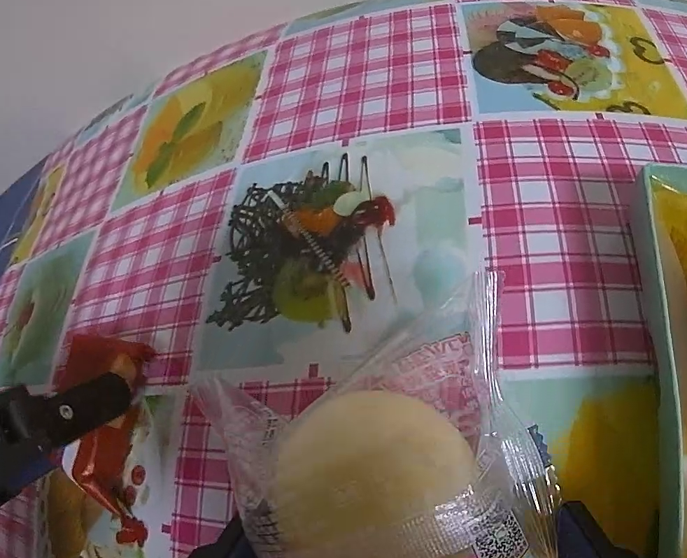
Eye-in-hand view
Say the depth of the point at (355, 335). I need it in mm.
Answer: 156
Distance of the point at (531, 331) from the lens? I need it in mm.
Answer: 133
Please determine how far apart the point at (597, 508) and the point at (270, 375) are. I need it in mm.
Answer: 124
